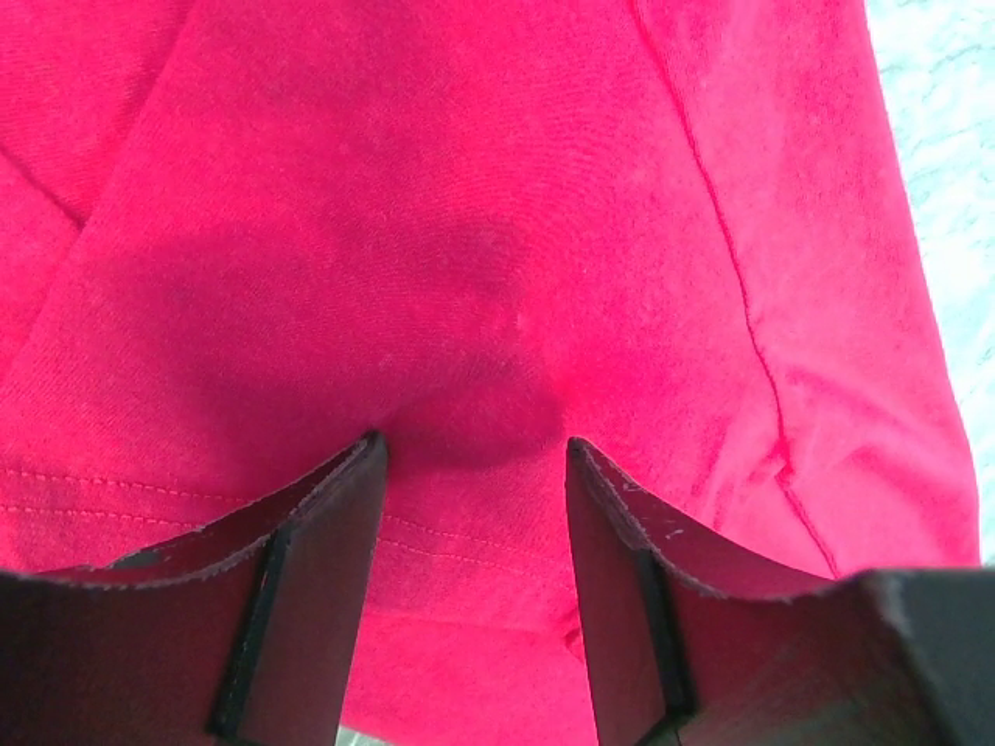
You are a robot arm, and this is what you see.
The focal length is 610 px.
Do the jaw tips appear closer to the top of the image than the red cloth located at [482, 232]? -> No.
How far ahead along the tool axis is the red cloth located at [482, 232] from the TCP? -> That'd be 3.4 centimetres.
